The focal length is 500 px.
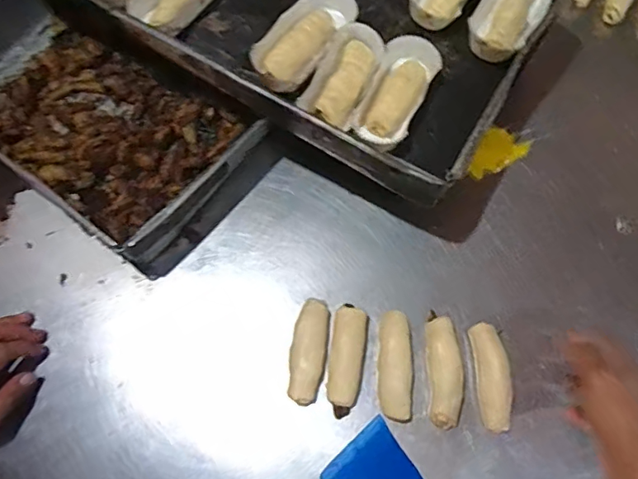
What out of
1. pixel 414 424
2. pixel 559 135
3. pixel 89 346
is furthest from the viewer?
pixel 559 135

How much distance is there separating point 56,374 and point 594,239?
60.9cm

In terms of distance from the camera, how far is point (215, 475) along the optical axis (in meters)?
0.50

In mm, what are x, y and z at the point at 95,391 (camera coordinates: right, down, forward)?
(-230, 157, 525)

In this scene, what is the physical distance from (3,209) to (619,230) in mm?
730

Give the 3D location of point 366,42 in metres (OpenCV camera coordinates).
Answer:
(0.055, -0.226, 0.569)

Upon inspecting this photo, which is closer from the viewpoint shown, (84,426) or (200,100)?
(84,426)

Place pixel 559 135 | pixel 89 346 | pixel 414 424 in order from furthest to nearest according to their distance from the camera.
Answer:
pixel 559 135, pixel 89 346, pixel 414 424

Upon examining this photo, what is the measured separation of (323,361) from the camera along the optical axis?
0.51 meters

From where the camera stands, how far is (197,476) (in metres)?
0.50

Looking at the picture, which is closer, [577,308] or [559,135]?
[577,308]

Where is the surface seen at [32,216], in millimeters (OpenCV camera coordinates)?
(-335, -27, 600)

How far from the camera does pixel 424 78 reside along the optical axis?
555mm

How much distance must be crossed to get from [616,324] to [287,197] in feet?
1.28

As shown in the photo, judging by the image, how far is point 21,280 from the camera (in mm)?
582

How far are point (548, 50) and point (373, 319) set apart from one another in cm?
44.6

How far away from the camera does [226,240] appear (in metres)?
0.57

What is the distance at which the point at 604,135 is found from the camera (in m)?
0.62

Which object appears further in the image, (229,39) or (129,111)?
(129,111)

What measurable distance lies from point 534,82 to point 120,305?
0.58 meters

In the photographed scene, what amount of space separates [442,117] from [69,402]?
0.50 m

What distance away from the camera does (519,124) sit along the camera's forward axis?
0.62 metres

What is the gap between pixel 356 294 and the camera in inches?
21.76
